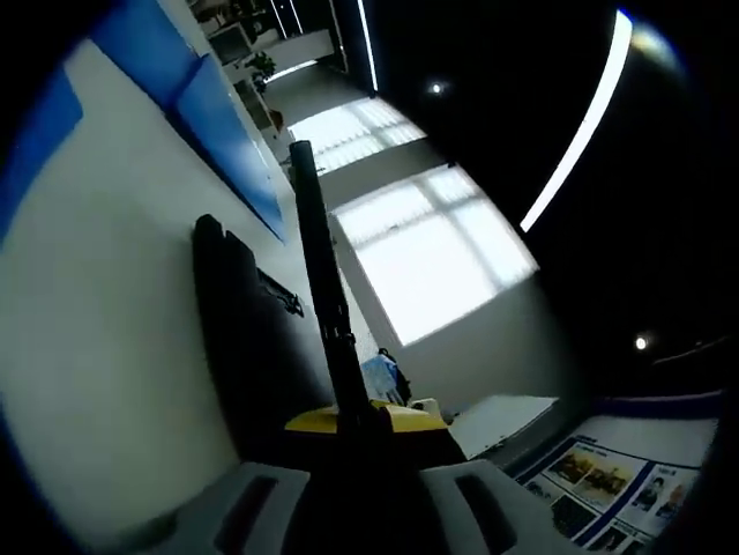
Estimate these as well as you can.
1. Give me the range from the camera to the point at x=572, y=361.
Roughly 1.84 m from the viewpoint.
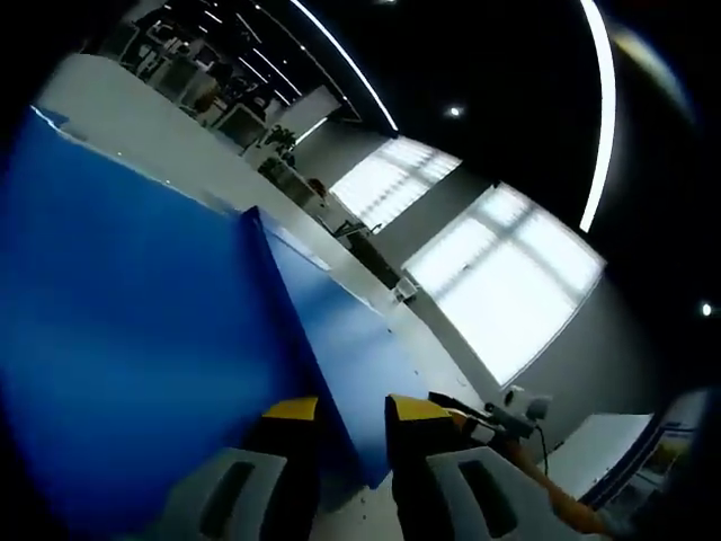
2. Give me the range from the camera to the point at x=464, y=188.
Roughly 2.81 m from the viewpoint.
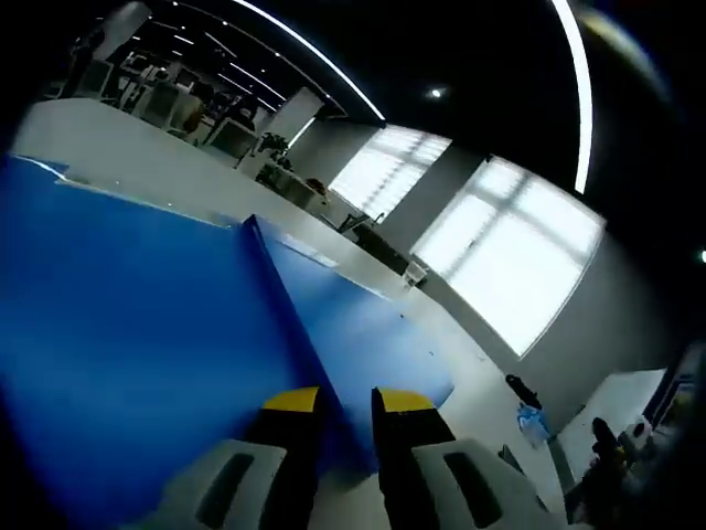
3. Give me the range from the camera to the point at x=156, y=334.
Roughly 0.08 m from the viewpoint.
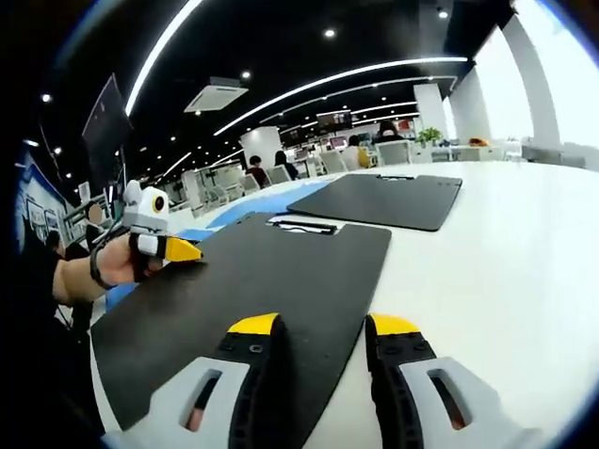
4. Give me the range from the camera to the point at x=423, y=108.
Roughly 4.43 m from the viewpoint.
